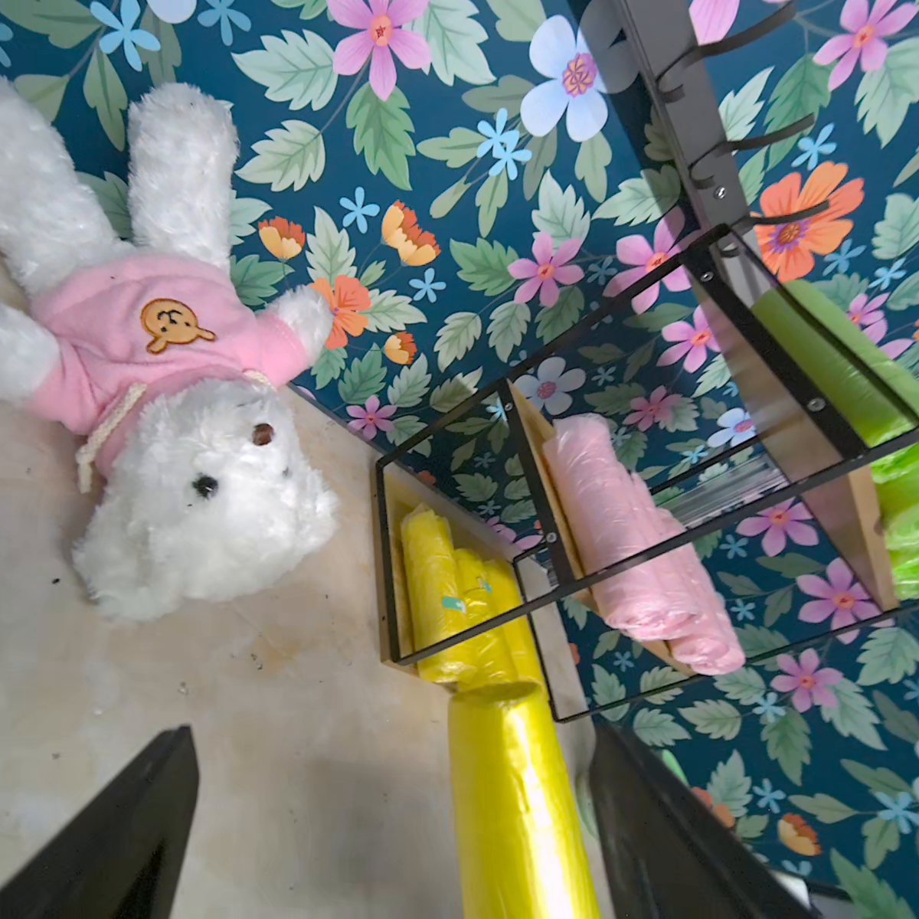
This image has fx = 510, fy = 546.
To avoid the yellow roll at (x=436, y=604), the gripper should sidestep left.
To come in line with the gripper, the outermost pink roll at (x=661, y=601) has to travel across the image to the left.
Compared with the yellow roll at (x=436, y=604), the white plush bunny at (x=140, y=355) is, in distance from the camera, closer.
Horizontal move in the image needed to bring the white plush bunny at (x=140, y=355) to the yellow roll at (x=436, y=604): right.
In this shot, the vertical image direction of the white plush bunny at (x=140, y=355) with respect to the yellow roll at (x=436, y=604) is up.
The white plush bunny at (x=140, y=355) is the target; the vertical direction the outermost pink roll at (x=661, y=601) needs to travel in the image is up.
